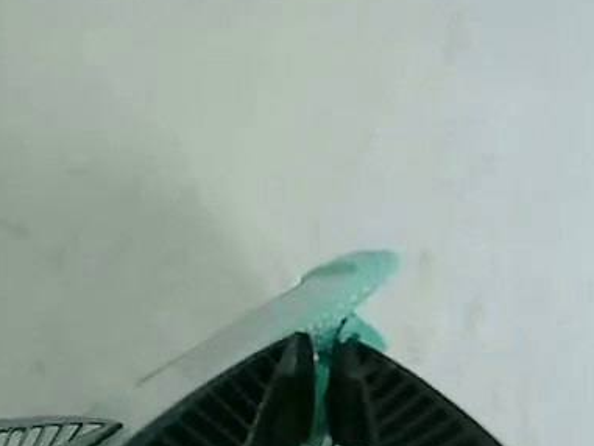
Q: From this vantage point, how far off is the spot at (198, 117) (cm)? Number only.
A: 34.3
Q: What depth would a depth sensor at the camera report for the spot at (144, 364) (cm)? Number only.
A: 31.7
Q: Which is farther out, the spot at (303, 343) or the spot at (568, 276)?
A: spot at (568, 276)
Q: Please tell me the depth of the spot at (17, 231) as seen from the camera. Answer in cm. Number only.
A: 32.4
